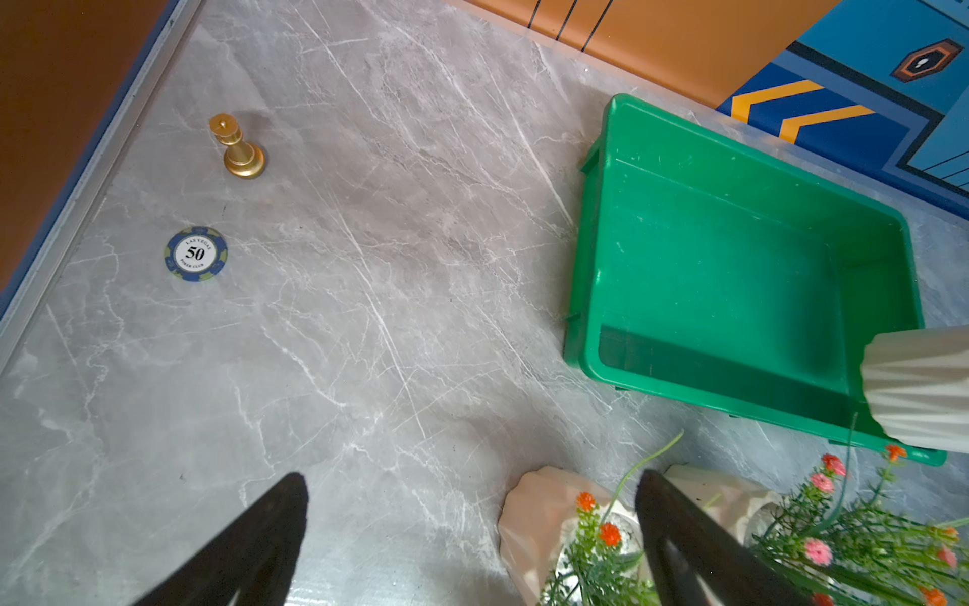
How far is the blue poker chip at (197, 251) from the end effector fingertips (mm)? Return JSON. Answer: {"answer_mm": 280}
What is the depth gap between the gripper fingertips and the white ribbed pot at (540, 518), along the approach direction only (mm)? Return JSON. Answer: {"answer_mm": 73}
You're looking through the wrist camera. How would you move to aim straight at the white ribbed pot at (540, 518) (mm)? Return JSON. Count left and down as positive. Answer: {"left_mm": -42, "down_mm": 130}
